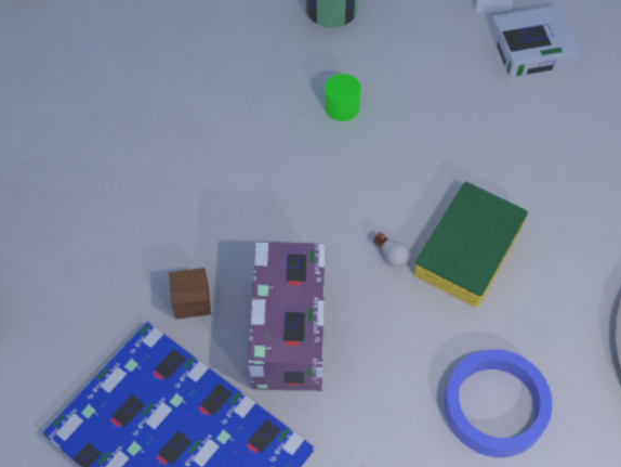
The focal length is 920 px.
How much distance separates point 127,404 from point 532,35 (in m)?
0.623

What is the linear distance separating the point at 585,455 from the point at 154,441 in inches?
15.73

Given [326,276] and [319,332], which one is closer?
[319,332]

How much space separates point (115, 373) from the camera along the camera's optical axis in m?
0.884

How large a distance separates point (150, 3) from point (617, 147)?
0.585 meters

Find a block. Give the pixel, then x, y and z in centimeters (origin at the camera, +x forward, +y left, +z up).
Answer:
(189,293), at (90.0, 11.8, -5.8)

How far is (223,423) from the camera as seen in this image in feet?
2.816

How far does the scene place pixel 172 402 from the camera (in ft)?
2.850

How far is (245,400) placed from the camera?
0.869 metres

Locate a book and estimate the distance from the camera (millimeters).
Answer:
(173, 424), 858 millimeters

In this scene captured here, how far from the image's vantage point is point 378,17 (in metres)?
1.128

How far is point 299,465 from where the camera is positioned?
0.838m

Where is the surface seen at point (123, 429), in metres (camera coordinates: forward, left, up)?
(0.856, 0.173, -0.181)

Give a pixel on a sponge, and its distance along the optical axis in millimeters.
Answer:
[470,244], 931 millimeters

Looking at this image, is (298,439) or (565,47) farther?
(565,47)

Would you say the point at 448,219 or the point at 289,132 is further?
the point at 289,132

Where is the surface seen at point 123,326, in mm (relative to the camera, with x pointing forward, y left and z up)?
(921, 186, -93)

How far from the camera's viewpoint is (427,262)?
3.020 feet

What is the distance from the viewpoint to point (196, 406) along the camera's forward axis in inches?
34.11

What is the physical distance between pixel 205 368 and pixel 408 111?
384 millimetres
